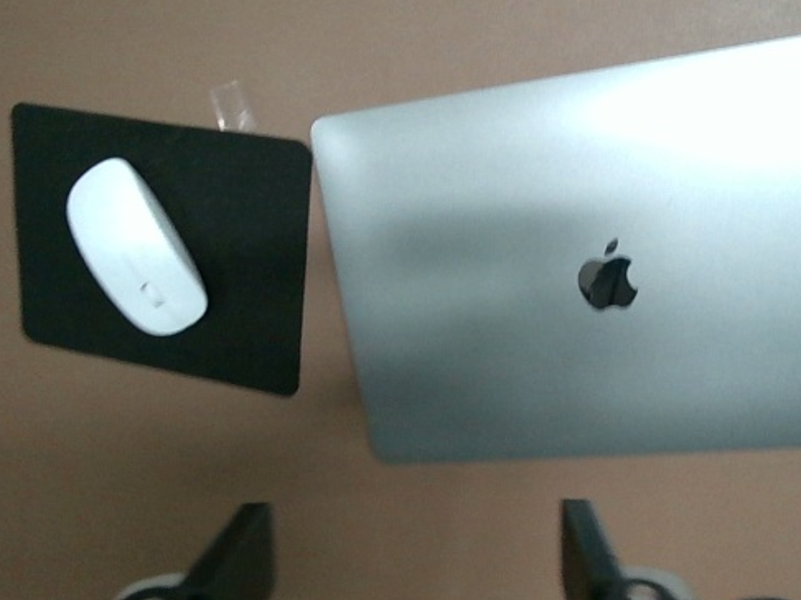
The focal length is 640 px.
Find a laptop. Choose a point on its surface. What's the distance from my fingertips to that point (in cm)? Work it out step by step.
Where the fingertips would meet: pixel (418, 527), depth: about 16.4 cm
Laptop: pixel (645, 257), depth: about 33.8 cm
Ahead = object depth - fingertip depth = 33.8 - 16.4 = 17.4 cm
Right of the fingertips: about 10.9 cm
Down from the fingertips: about -7.7 cm
Total distance = sqrt(ahead^2 + right^2 + down^2) = sqrt(17.4^2 + 10.9^2 + (-7.7)^2) = 21.9 cm
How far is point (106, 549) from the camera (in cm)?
47.1
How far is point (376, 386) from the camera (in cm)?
38.8
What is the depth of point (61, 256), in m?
0.419
